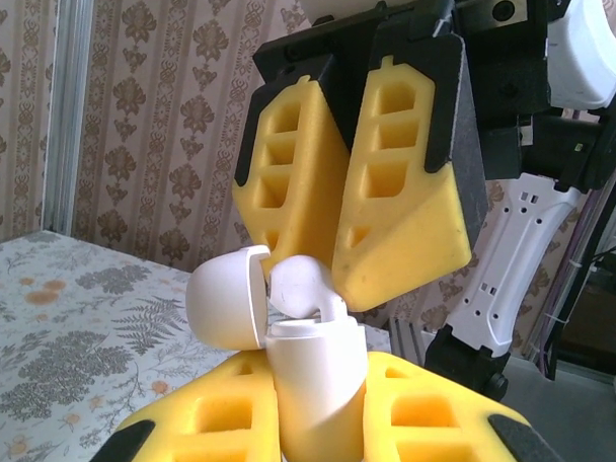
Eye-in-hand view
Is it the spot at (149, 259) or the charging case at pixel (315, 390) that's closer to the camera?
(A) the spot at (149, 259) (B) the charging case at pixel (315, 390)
(B)
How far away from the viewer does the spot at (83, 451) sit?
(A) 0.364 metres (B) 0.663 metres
(A)
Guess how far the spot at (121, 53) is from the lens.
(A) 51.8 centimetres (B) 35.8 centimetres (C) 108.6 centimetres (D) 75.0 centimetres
(D)
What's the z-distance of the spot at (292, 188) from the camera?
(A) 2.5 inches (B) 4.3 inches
(B)
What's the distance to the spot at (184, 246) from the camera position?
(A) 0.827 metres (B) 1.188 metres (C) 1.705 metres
(A)
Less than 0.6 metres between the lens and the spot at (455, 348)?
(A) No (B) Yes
(B)
